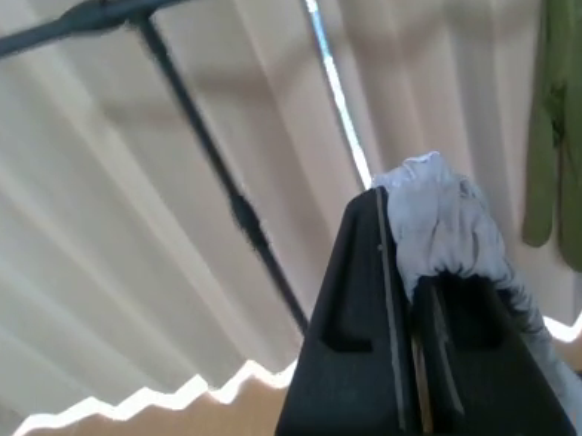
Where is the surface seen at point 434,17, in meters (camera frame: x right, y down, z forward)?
(0.219, -0.308, 0.727)

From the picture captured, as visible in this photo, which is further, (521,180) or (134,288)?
(134,288)

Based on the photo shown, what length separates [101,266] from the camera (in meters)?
1.158

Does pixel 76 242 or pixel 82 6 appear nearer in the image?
pixel 82 6

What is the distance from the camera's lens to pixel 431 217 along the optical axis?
0.358ft

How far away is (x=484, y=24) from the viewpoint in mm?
755

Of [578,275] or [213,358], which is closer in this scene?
[578,275]

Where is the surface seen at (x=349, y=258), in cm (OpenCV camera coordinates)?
(1.3, 0.9, 10.9)

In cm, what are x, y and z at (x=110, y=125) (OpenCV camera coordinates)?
(-29.9, -15.7, 87.6)

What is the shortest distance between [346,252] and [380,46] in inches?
29.01

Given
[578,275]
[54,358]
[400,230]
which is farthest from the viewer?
[54,358]

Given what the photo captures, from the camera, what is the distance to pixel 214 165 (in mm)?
632

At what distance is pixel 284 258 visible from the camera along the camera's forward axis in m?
1.087

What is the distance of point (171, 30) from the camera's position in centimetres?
76.6

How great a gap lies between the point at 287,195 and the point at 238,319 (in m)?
0.419

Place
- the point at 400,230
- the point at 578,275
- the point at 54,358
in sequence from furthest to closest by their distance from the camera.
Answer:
the point at 54,358 → the point at 578,275 → the point at 400,230

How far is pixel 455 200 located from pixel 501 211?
38.39 inches

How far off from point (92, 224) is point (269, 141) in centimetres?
42.6

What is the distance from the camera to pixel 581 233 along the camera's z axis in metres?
0.826

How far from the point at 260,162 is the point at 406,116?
0.933 ft

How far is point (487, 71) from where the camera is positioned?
80.4 cm

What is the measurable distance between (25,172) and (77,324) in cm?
48.3

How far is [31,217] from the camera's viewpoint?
3.473 feet
